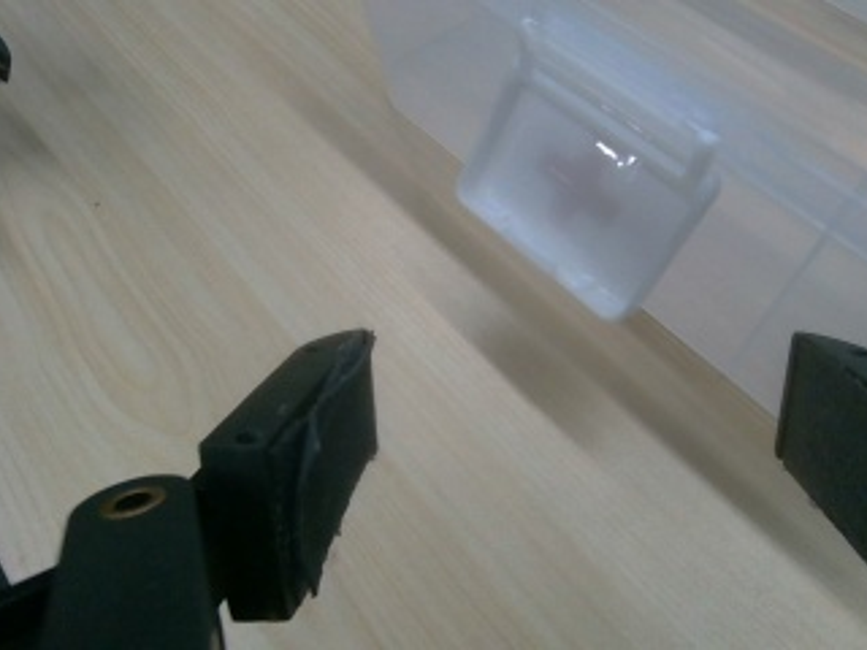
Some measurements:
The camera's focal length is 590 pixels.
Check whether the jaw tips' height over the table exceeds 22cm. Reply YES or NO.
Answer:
NO
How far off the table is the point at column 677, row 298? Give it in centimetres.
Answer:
1.8
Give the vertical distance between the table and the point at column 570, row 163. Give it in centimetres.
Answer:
7.0
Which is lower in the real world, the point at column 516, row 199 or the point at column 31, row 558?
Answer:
point at column 31, row 558
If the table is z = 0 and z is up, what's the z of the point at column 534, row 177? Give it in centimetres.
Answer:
6.2
